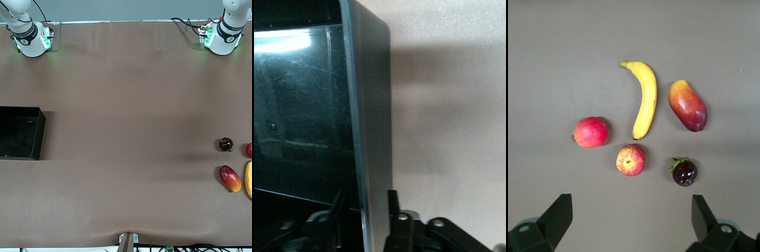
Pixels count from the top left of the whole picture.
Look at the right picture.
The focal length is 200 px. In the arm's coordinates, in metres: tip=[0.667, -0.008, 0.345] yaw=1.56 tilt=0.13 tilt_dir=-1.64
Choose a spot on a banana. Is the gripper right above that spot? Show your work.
Banana: at (645, 97)
Going straight down, the gripper lands at: (658, 141)
Error right in the picture ≈ -0.025 m
Error up in the picture ≈ 0.109 m
Picture right, in the arm's axes = (cos(yaw), sin(yaw)) = (cos(1.56), sin(1.56)) = (0.011, 1.000)
Picture up, in the arm's axes = (-sin(yaw), cos(yaw)) = (-1.000, 0.011)
Move = error right · picture right + error up · picture up = -0.025 · (0.011, 1.000) + 0.109 · (-1.000, 0.011) = (-0.109, -0.024) m
New position = tip + move = (0.667, -0.008) + (-0.109, -0.024) = (0.558, -0.032) m
Distance to move = √((-0.109)² + (-0.024)²) = 0.112 m
Lined up (within 0.02 m)? 0.112 ≥ 0.02, so no
